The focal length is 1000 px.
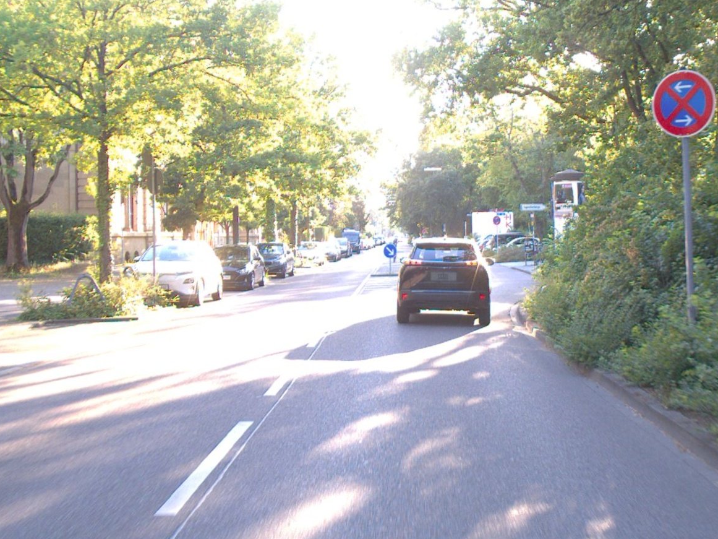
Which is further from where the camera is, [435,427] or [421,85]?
[421,85]

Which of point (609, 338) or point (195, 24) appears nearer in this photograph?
point (609, 338)

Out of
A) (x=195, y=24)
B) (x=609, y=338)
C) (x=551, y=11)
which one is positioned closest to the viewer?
(x=609, y=338)

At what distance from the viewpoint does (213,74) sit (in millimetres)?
23646

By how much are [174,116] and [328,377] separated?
1102 centimetres

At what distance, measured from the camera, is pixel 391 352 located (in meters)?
13.6

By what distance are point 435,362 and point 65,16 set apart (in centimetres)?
1393

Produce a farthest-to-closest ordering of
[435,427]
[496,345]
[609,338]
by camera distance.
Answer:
[496,345], [609,338], [435,427]

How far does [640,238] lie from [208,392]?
6.02m

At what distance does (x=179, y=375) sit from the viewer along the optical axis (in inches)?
461

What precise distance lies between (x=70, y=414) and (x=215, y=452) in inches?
95.4

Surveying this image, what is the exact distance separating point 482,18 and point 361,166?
990 inches

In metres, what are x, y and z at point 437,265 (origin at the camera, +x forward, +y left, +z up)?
(17.75, -1.40, 0.07)

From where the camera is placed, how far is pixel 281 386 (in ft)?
34.6

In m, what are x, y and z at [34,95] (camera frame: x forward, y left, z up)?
(23.92, 7.63, 3.91)

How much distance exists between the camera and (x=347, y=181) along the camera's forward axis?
187ft

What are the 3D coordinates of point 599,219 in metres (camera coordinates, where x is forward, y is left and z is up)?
(15.77, -3.85, 0.76)

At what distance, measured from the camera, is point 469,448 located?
736 cm

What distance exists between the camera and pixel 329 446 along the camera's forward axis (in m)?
7.54

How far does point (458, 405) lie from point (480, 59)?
21886 mm

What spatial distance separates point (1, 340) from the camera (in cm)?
1659

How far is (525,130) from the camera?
7571cm

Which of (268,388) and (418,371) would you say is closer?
(268,388)
